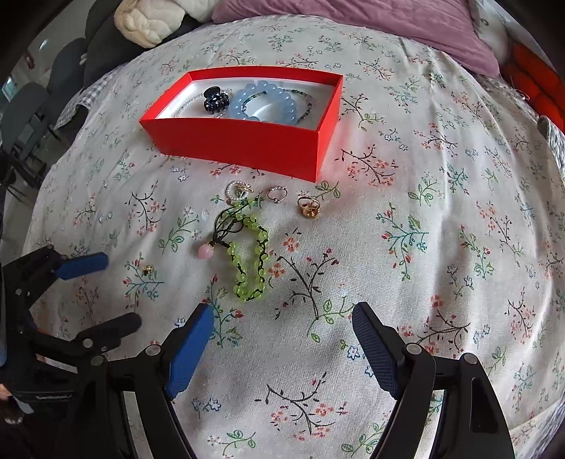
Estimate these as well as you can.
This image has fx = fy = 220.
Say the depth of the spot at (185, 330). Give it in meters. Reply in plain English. Seen from the camera, the spot at (185, 330) lies at a depth of 0.086 meters.
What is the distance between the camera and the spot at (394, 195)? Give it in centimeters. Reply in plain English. Relative to the camera, the spot at (394, 195) sits at a depth of 15.7 centimeters.
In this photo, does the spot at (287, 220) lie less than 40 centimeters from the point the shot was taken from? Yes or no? yes
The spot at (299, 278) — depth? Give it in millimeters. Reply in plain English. The spot at (299, 278) lies at roughly 143 millimeters from the camera.
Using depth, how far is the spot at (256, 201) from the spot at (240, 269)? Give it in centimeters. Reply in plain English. As the crow flies, the spot at (256, 201) to the spot at (240, 269) is 5.7 centimeters.
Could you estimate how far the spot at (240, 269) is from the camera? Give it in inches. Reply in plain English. The spot at (240, 269) is at a depth of 5.7 inches.
